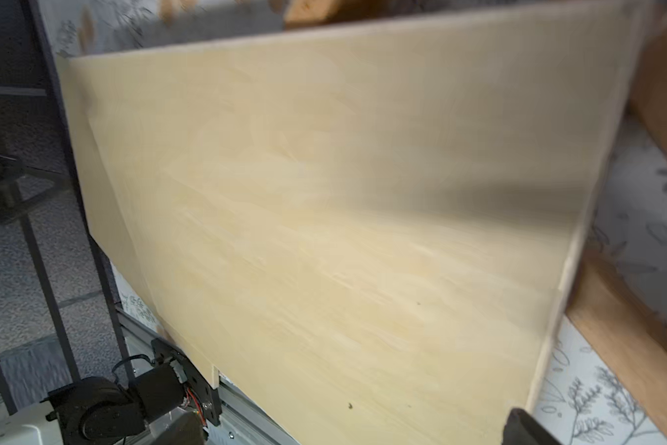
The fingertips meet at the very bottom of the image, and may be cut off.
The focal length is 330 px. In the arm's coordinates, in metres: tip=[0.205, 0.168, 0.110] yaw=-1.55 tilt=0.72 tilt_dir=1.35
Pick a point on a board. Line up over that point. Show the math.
Board: pixel (347, 182)
Spot straight below the gripper: (453, 326)
Error right in the picture ≈ -0.054 m
Error up in the picture ≈ 0.054 m
Picture right, in the arm's axes = (cos(yaw), sin(yaw)) = (cos(-1.55), sin(-1.55)) = (0.021, -1.000)
Picture up, in the arm's axes = (-sin(yaw), cos(yaw)) = (1.000, 0.021)
Move = error right × picture right + error up × picture up = -0.054 × (0.021, -1.000) + 0.054 × (1.000, 0.021) = (0.053, 0.055) m
New position = tip + move = (0.205, 0.168) + (0.053, 0.055) = (0.258, 0.223) m
Distance to move = √(0.053² + 0.055²) = 0.076 m
Already lined up (within 0.02 m)? 0.076 ≥ 0.02, so no
